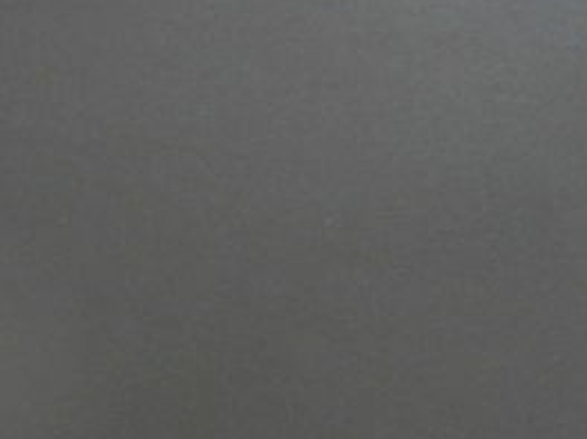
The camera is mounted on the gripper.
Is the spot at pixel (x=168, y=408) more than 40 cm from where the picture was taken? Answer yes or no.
no

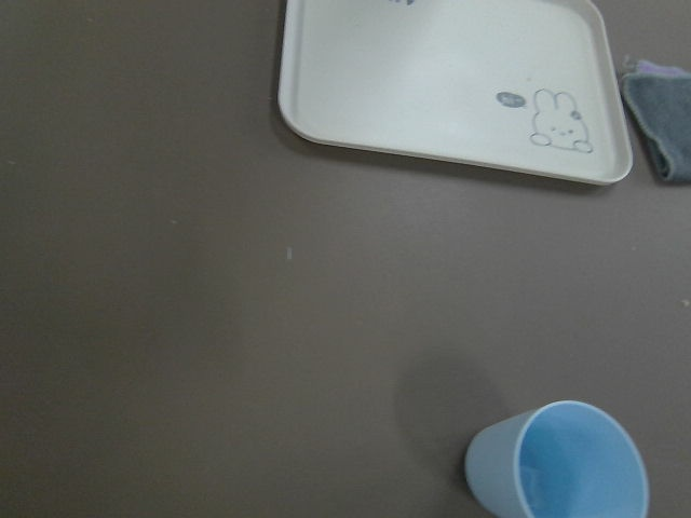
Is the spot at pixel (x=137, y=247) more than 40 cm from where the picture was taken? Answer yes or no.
no

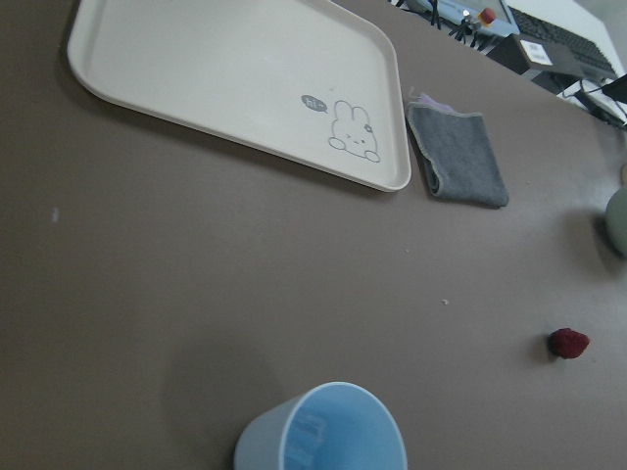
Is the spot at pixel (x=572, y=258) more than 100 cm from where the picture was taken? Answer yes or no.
no

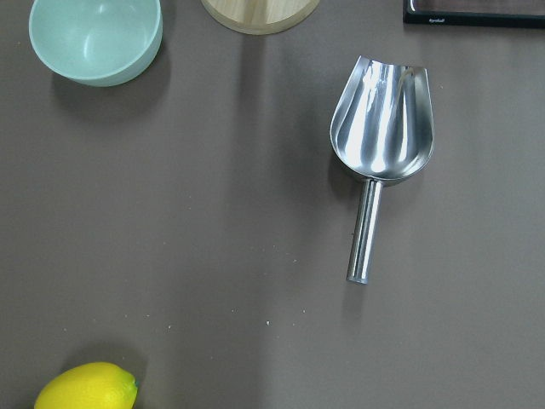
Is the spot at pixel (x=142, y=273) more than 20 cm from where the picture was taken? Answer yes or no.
yes

